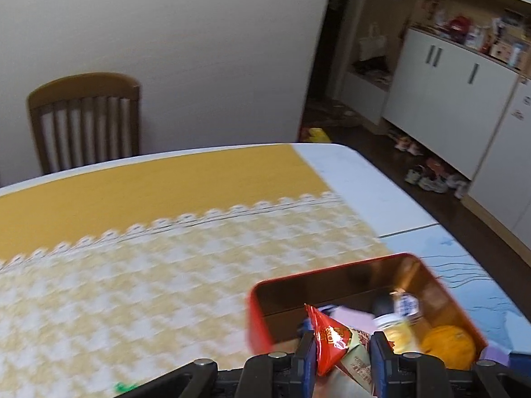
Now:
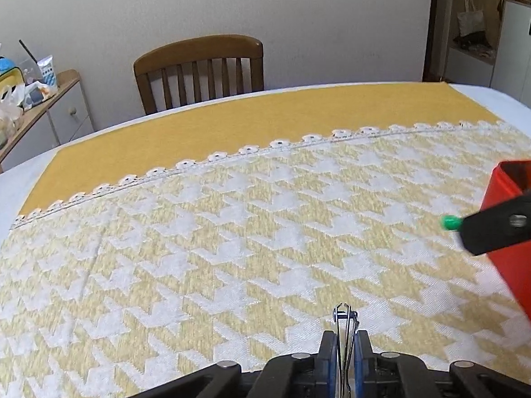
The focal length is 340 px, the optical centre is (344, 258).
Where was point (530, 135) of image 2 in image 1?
[357, 205]
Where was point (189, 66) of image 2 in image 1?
[76, 101]
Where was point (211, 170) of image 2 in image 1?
[56, 262]
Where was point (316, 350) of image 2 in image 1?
out of view
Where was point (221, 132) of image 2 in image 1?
[69, 216]
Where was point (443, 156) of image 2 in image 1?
[246, 246]
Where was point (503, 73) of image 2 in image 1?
[396, 101]
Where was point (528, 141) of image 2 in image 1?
[350, 214]
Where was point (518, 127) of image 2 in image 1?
[346, 196]
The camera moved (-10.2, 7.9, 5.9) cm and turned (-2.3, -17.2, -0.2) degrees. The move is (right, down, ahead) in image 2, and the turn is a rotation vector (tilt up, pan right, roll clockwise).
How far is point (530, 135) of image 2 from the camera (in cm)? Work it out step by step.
Same point in image 1: (357, 205)
Lens distortion: too large to triangulate
Depth ≈ 41.6 cm
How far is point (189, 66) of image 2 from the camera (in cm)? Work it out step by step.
Same point in image 1: (76, 101)
Lens distortion: too large to triangulate
Depth ≈ 87.6 cm
